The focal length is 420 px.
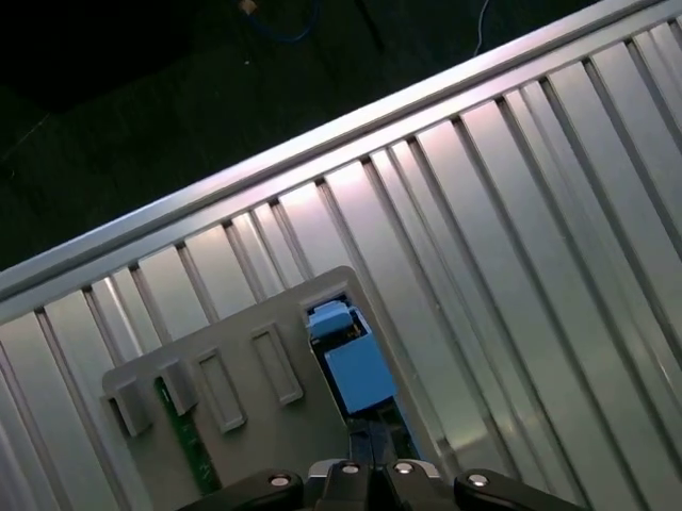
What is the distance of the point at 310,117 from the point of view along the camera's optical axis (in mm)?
1148

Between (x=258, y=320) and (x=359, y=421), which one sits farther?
(x=258, y=320)

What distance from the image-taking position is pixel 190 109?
1.14m

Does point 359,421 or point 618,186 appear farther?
point 618,186

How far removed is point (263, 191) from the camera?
12.90 inches

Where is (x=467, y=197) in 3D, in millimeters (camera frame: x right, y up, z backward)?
(99, 50, -332)

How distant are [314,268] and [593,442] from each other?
0.839ft

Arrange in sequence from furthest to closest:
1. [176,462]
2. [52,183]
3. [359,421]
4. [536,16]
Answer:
1. [536,16]
2. [52,183]
3. [176,462]
4. [359,421]

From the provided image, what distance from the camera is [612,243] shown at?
1.091 ft

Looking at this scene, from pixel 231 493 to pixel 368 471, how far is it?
0.114ft

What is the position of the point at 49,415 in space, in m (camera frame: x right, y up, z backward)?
(-0.221, -0.117, -0.315)

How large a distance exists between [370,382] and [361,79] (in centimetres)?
113.8

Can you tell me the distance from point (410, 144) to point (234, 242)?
0.523ft

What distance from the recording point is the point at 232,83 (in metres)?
1.15

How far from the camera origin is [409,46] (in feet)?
3.86

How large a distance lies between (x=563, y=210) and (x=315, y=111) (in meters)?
0.93

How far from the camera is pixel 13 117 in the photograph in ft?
3.71

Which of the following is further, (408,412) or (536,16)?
(536,16)

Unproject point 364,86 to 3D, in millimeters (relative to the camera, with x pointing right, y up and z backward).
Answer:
(64, 481, -1160)

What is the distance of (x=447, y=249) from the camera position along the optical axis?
330 millimetres

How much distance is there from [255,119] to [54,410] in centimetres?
96.7

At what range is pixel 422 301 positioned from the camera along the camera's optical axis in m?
0.33

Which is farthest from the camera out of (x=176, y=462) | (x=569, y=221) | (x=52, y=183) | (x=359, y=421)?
(x=52, y=183)
